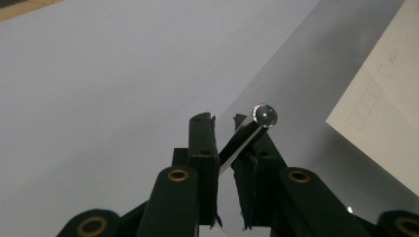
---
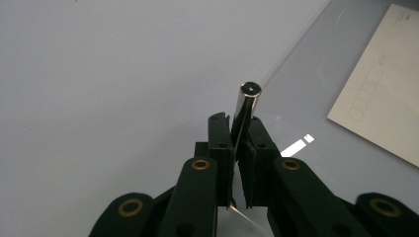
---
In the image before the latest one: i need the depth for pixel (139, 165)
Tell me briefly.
Estimated at 196 millimeters.
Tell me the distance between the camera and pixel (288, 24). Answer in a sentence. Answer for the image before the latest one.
The depth is 312 millimeters.
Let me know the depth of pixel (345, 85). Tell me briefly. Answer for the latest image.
156 millimeters from the camera.
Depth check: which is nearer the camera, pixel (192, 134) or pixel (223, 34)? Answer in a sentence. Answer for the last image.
The closer one is pixel (192, 134).
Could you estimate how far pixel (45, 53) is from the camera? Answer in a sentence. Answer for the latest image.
That's 170 millimeters.
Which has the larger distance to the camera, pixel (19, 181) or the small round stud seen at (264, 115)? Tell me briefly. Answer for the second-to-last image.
Pixel (19, 181), by depth.
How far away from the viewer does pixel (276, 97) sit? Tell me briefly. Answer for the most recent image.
Looks like 149 millimeters.
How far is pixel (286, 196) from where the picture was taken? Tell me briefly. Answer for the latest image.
62 millimeters from the camera.
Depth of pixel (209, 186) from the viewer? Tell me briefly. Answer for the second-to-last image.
80 millimeters from the camera.
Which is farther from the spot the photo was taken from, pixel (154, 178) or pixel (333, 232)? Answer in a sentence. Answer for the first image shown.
Pixel (154, 178) sits farther back.
